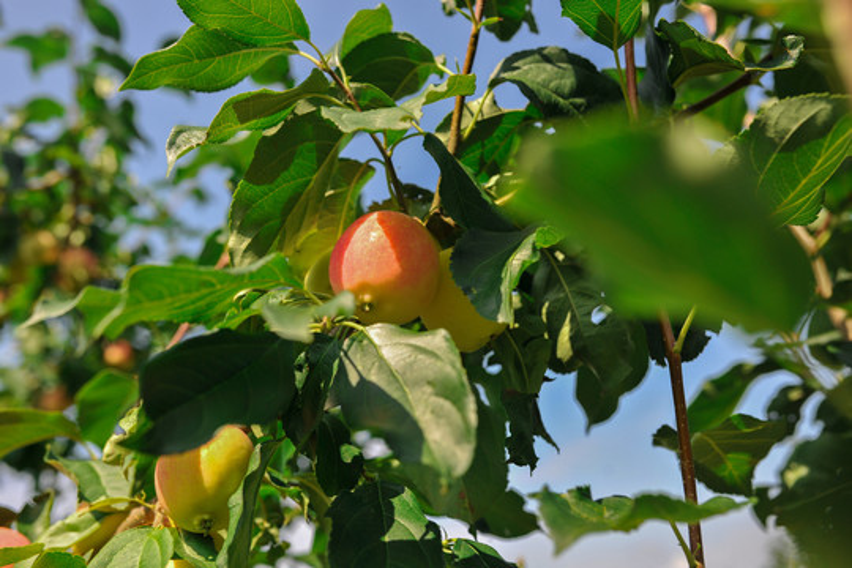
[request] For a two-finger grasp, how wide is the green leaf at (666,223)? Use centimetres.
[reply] 4.4 cm
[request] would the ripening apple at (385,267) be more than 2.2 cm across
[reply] Yes
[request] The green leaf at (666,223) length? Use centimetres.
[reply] 7.9 cm
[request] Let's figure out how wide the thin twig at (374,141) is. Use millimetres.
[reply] 4 mm
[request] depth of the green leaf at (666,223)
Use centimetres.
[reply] 27.4 cm
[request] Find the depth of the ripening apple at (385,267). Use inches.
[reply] 18.8 in
